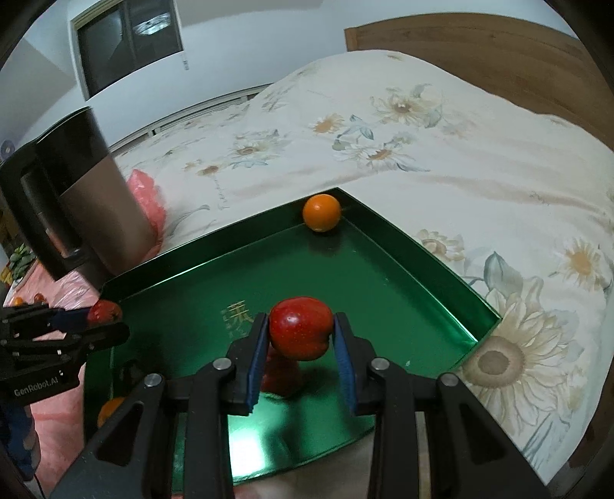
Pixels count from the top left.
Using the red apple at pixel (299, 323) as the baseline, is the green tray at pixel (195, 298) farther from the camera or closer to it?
farther
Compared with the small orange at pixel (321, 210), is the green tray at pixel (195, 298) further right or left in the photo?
left
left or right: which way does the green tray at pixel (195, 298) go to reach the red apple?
right
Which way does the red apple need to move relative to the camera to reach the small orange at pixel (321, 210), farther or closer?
farther
